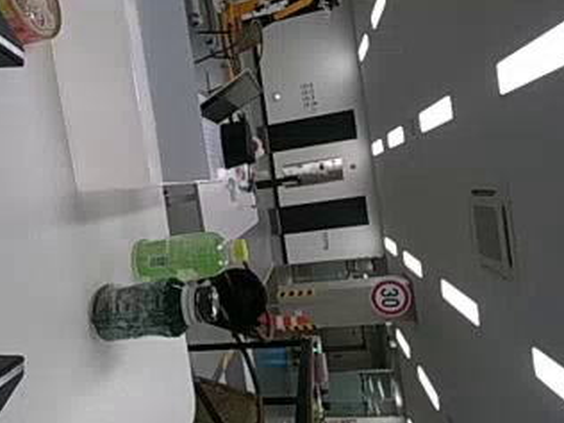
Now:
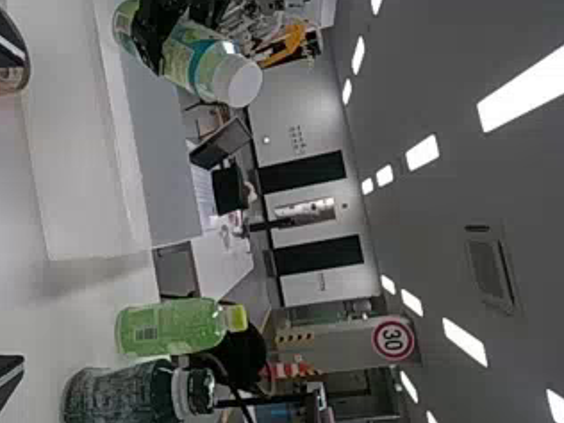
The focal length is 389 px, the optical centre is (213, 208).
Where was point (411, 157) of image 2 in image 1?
[424, 119]
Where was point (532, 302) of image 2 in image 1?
[529, 266]
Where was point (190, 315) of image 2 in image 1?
[197, 245]
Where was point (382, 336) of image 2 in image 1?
[380, 294]
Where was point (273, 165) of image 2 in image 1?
[284, 122]
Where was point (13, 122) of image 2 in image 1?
[45, 66]
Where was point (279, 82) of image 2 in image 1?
[293, 36]
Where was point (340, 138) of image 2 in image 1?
[353, 96]
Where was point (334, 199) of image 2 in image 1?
[343, 159]
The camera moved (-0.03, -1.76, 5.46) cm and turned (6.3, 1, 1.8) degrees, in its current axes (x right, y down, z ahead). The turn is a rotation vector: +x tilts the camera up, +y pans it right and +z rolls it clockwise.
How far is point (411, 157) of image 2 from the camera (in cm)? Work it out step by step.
Match in image 1: (424, 119)
Lens distortion: small
Without the rotation = (424, 119) rotated by (-6.3, -1, -1.8) degrees = (409, 157)
Parallax in x = 409 - 411 = -2 px, too small to triangulate
Depth ≈ 537.5 cm
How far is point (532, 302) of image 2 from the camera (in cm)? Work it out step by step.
Match in image 1: (529, 266)
Lens distortion: small
Without the rotation = (529, 266) rotated by (-6.3, -1, -1.8) degrees = (527, 299)
Parallax in x = 527 - 532 = -5 px, too small to triangulate
Depth ≈ 314.6 cm
